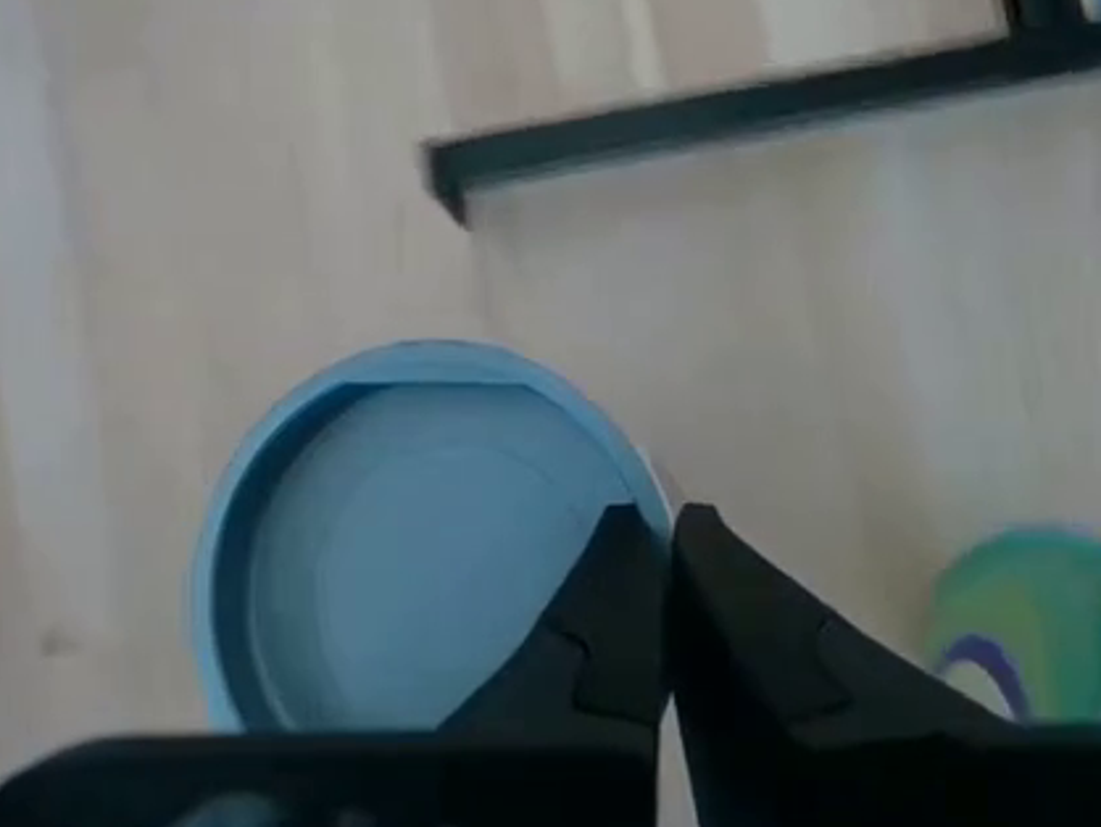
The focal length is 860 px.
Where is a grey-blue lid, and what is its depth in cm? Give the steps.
Location: (417, 488)
Edges: (206, 686), (572, 389)
Apparent size = sqrt((572 - 206)^2 + (686 - 389)^2) = 471 px
Actual size ≈ 6.1 cm
Distance = focal length * actual size / apparent size = 860 * 6.1 / 471 = 11.1 cm
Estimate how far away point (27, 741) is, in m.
0.392
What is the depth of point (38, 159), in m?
0.401
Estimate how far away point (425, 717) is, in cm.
11.1
